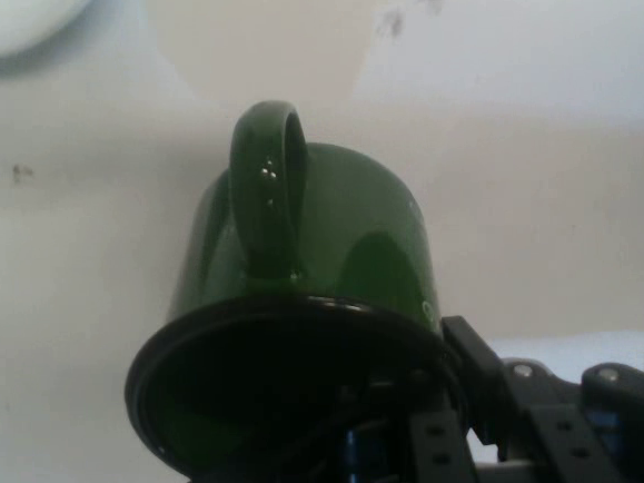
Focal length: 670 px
### I want to know how far pixel (180, 208) is from the camera. (in centimetres) Return JSON.
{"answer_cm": 33.4}

### Tell me the distance from the viewpoint to pixel (556, 259). (in centimetres) Return JSON.
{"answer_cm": 33.7}

### Give me the depth of pixel (75, 441). (in centimetres) Return JSON.
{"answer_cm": 38.3}

### closer one? pixel (3, 433) / pixel (479, 124)
Return JSON.
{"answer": "pixel (479, 124)"}

### what's the real distance pixel (75, 441) to pixel (180, 208)
(in centimetres) Return JSON.
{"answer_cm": 15.5}

### Work out how far pixel (41, 137) is from the camera's viewpoint. (in centimetres) Return JSON.
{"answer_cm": 32.3}

### Please compute the straight-line distance between pixel (20, 191) and pixel (3, 433). (in centimetres) Return JSON.
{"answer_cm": 14.5}

### Find the depth of pixel (20, 191). (in centimetres) Return JSON.
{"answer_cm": 33.2}

